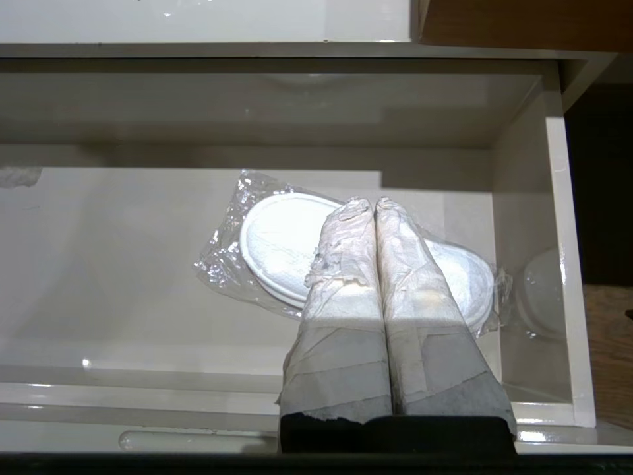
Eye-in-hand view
camera distance the spot at (x=292, y=138) minus the spot at (x=473, y=57) (centimeters):
16.0
far object the spot at (x=632, y=335) vs the spot at (x=110, y=245):
spot at (x=632, y=335)
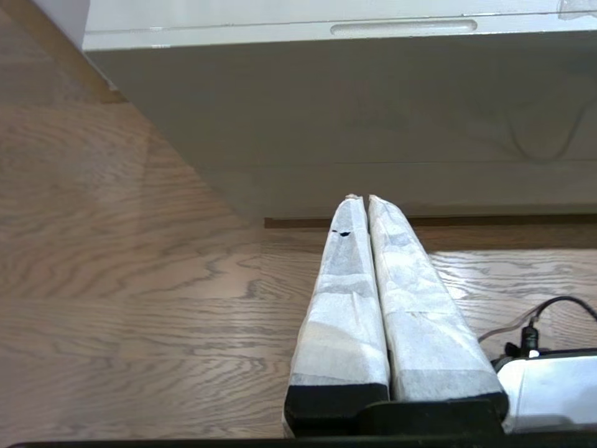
far object the spot at (x=489, y=170) vs the spot at (x=74, y=347):
spot at (x=74, y=347)
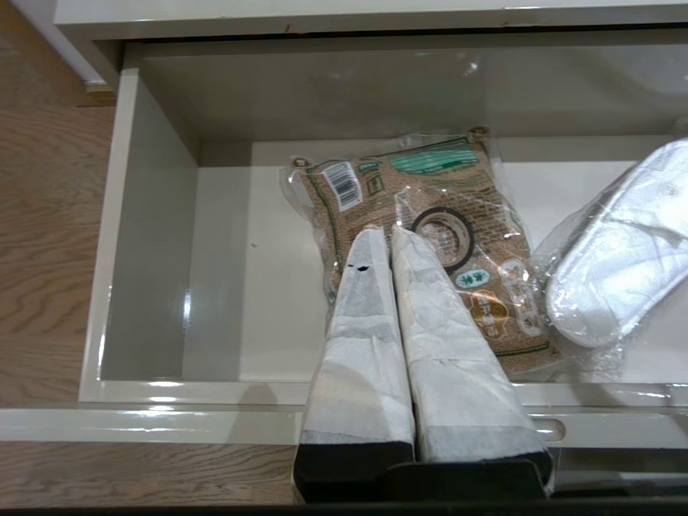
far object the spot at (x=85, y=131) vs the spot at (x=326, y=100):
spot at (x=85, y=131)
